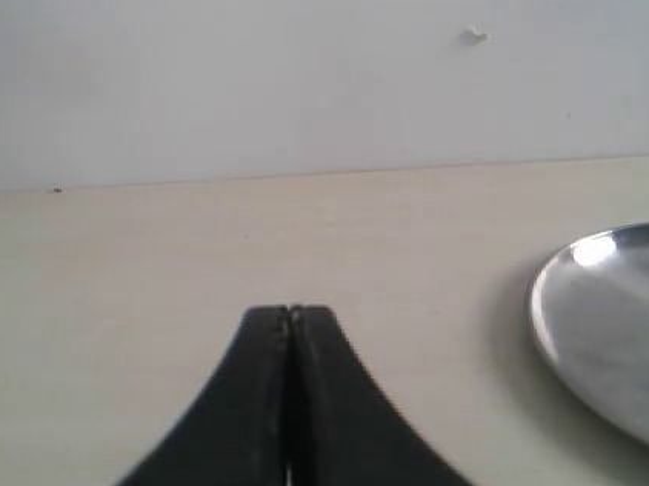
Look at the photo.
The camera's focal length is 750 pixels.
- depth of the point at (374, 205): 25.5 inches
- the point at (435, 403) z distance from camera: 17.0 inches
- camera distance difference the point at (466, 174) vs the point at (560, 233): 4.0 inches
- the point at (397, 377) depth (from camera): 17.8 inches
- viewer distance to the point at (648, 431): 16.0 inches
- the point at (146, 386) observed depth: 17.9 inches
